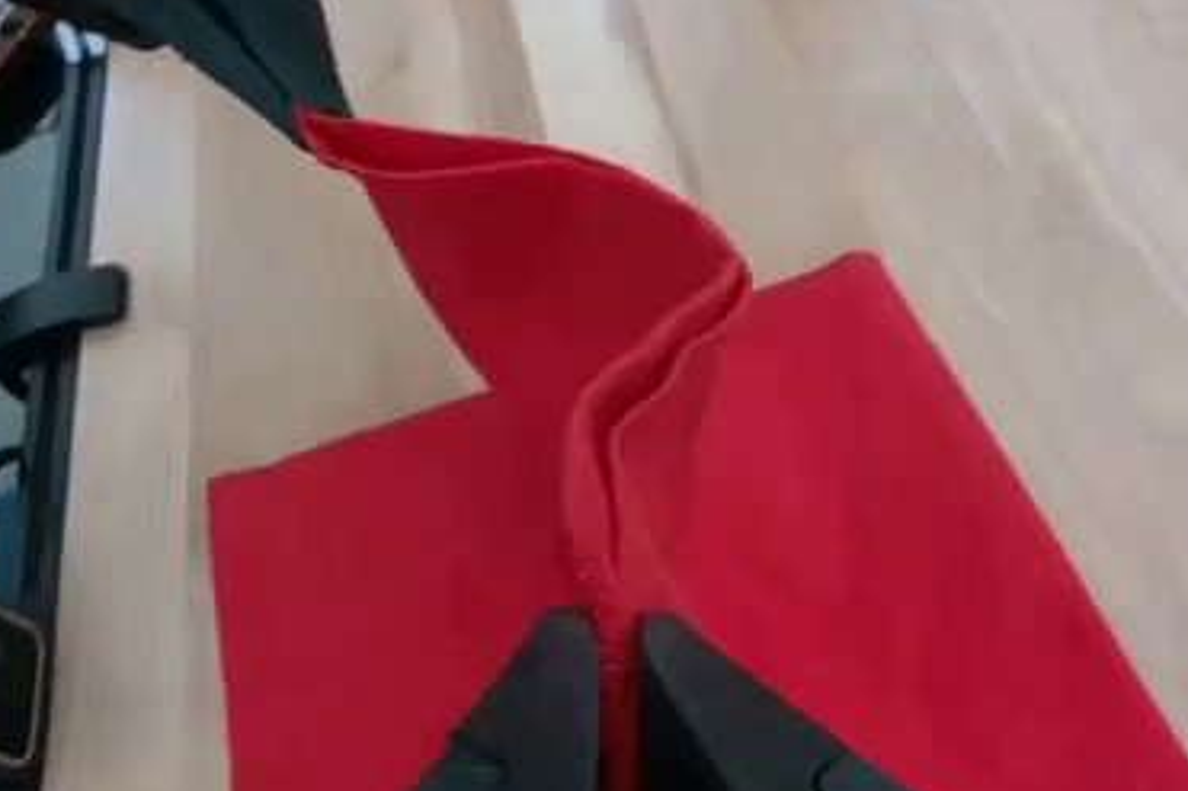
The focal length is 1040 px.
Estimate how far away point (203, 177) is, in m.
0.413
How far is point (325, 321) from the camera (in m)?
0.362
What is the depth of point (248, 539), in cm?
32.4
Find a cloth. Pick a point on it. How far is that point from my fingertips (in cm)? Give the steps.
Where the fingertips would meet: pixel (624, 646), depth: about 10.9 cm
Cloth: pixel (811, 465), depth: about 29.4 cm
Forward = object depth - fingertip depth = 29.4 - 10.9 = 18.5 cm
Right of the fingertips: about 7.1 cm
Down from the fingertips: about -2.0 cm
Straight-line distance = sqrt(forward^2 + right^2 + down^2) = sqrt(18.5^2 + 7.1^2 + (-2.0)^2) = 19.9 cm
